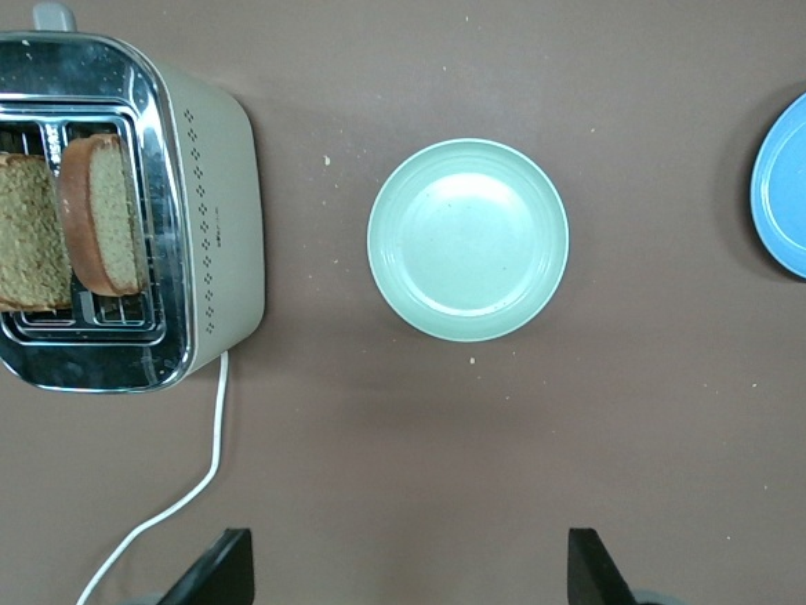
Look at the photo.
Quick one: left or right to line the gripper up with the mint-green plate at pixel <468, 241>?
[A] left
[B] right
B
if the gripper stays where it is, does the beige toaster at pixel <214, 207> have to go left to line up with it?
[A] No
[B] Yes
A
